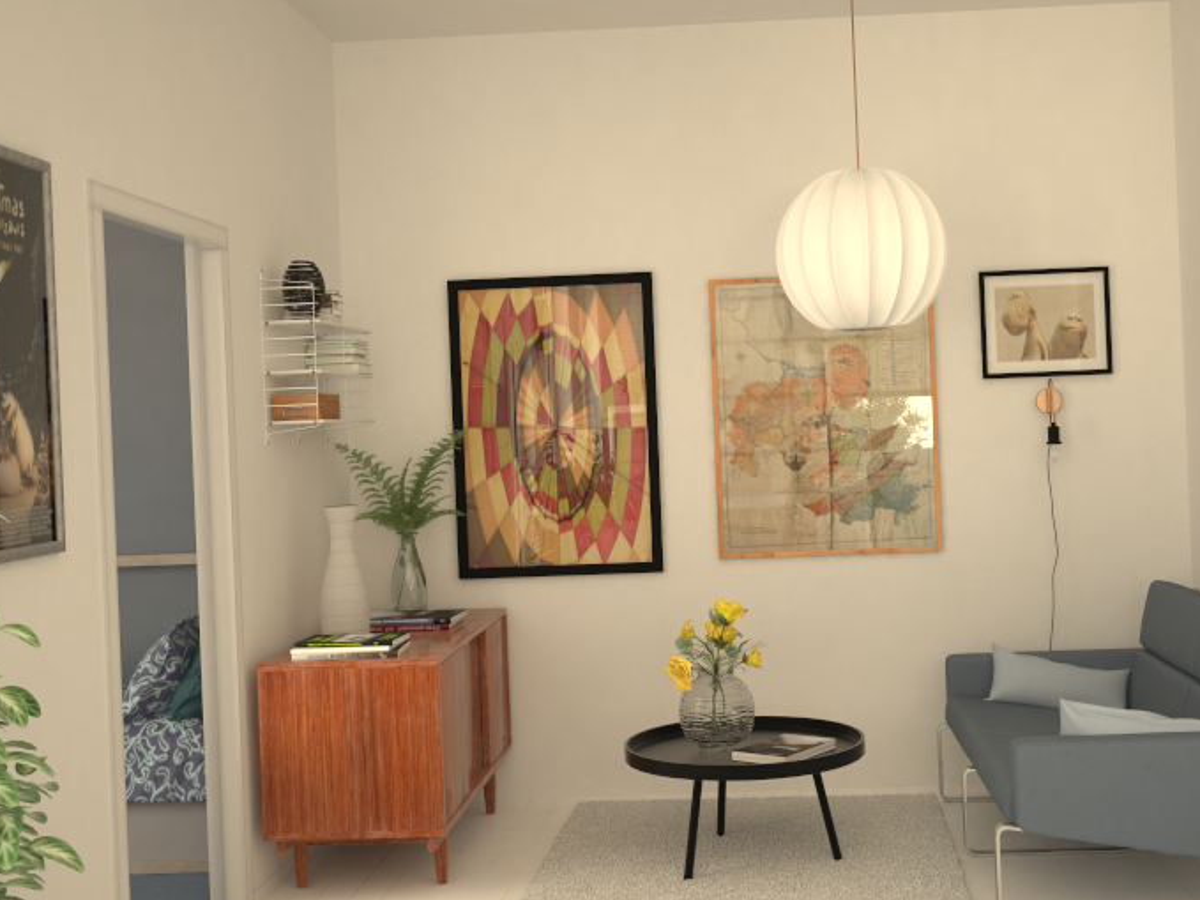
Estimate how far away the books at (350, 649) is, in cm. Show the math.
Edge pixels: (290, 651), (408, 645)
Actual size ≈ 36.4 cm
Size in pixels = √((408 - 290)² + (651 - 645)²) = 118 px
Focal length ≈ 1570 px
Distance = focal length · actual size / size in pixels = 1570 · 36.4 / 118 = 484.3 cm
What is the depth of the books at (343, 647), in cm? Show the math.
Edge pixels: (290, 651), (408, 645)
Actual size ≈ 36.4 cm
Size in pixels = √((408 - 290)² + (651 - 645)²) = 118 px
Distance = focal length · actual size / size in pixels = 1570 · 36.4 / 118 = 484.3 cm
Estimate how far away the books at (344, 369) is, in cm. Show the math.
Edge pixels: (311, 366), (371, 368)
Actual size ≈ 21.1 cm
Size in pixels = √((371 - 311)² + (368 - 366)²) = 60 px
Distance = focal length · actual size / size in pixels = 1570 · 21.1 / 60 = 552.1 cm
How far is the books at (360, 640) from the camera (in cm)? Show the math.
Edge pixels: (298, 640), (409, 638)
Actual size ≈ 34.4 cm
Size in pixels = √((409 - 298)² + (640 - 638)²) = 111 px
Distance = focal length · actual size / size in pixels = 1570 · 34.4 / 111 = 486.6 cm
